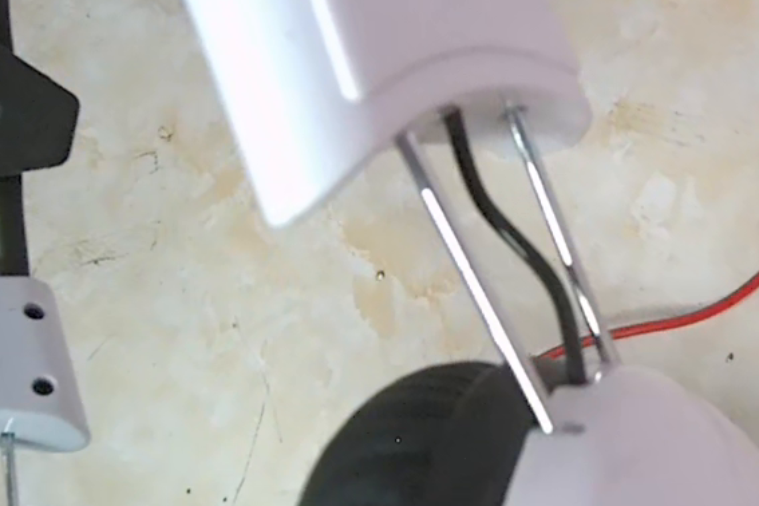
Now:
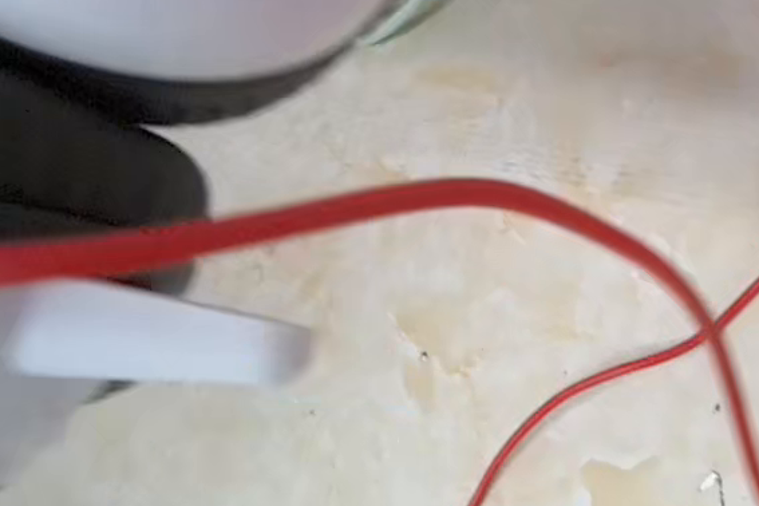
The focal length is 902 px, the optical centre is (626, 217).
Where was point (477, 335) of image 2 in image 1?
[447, 258]
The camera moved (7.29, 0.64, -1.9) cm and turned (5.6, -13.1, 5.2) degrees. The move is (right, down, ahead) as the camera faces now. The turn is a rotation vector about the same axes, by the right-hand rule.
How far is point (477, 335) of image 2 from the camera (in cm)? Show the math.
Match in image 1: (447, 258)
Lens distortion: small
Corrected for the turn = (447, 258) rotated by (-5.6, 13.1, -5.2) degrees = (663, 352)
Shift in x = 663 − 477 = 186 px
Pixels from centre = 663 − 626 = 37 px
Depth = (focal length × move right − pixels from centre × move ahead) ÷ shift = (902 × 7.29 − 37 × (-1.9)) ÷ 186 = (6575.58 − (-70.3)) ÷ 186 = 6645.88 ÷ 186 = 35.7 cm
